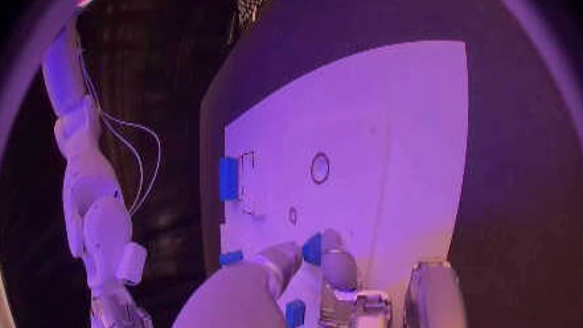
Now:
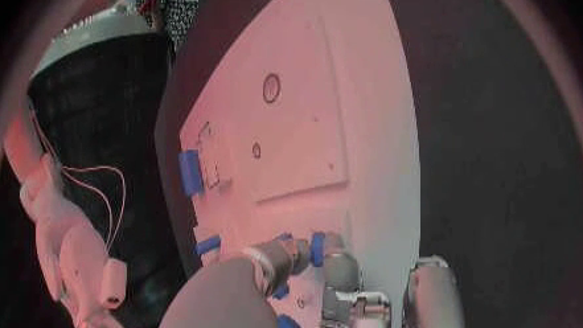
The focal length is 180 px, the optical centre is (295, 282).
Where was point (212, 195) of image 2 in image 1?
[244, 216]
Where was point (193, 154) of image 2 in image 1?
[234, 163]
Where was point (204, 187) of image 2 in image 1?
[238, 201]
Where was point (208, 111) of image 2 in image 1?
[256, 133]
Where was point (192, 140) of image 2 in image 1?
[235, 150]
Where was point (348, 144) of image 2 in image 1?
[372, 274]
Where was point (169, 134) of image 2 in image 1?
[215, 119]
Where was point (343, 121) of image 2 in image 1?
[375, 252]
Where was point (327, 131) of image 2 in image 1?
[358, 251]
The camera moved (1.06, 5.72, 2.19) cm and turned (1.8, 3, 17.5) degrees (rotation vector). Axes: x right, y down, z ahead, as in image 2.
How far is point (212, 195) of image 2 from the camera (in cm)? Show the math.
In image 1: (244, 216)
Lens distortion: too large to triangulate
Depth ≈ 24.1 cm
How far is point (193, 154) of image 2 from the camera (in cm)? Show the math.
In image 1: (234, 163)
Lens distortion: too large to triangulate
Depth ≈ 22.3 cm
